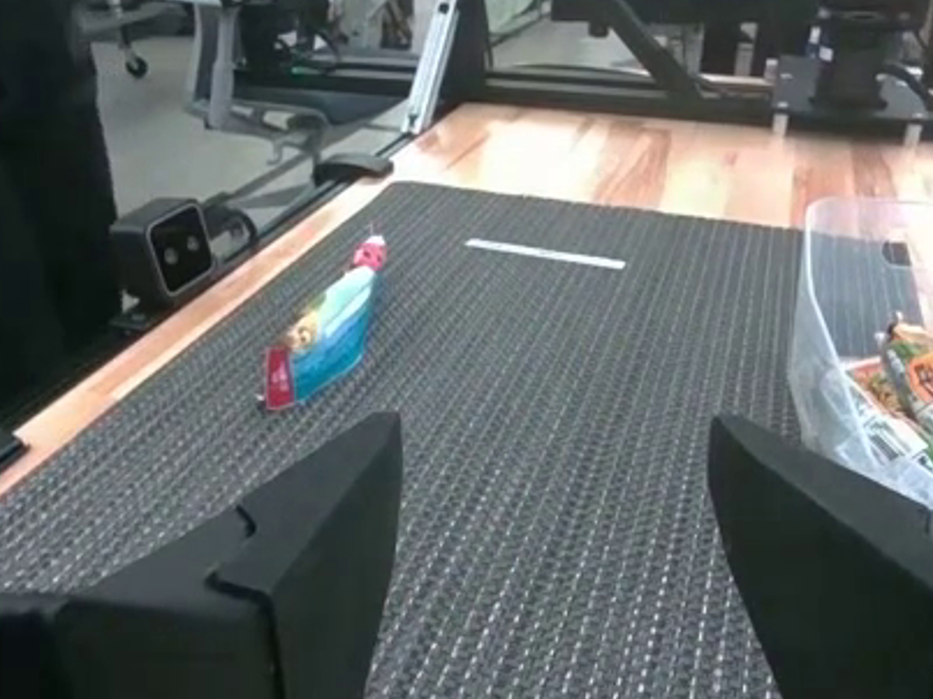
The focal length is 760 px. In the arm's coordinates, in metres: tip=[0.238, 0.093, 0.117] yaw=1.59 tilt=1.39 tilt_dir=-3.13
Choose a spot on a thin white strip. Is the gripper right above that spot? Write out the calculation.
Thin white strip: pixel (475, 241)
Spot straight below the gripper: below the image
Offset right in the image ≈ -0.017 m
Offset up in the image ≈ 0.361 m
Image right, in the arm's axes = (cos(yaw), sin(yaw)) = (cos(1.59), sin(1.59)) = (-0.019, 1.000)
Image up, in the arm's axes = (-sin(yaw), cos(yaw)) = (-1.000, -0.019)
Move = offset right × image right + offset up × image up = -0.017 × (-0.019, 1.000) + 0.361 × (-1.000, -0.019) = (-0.361, -0.024) m
New position = tip + move = (0.238, 0.093) + (-0.361, -0.024) = (-0.123, 0.069) m
Length of the move = √((-0.361)² + (-0.024)²) = 0.362 m
Lined up (within 0.02 m)? 0.362 ≥ 0.02, so no
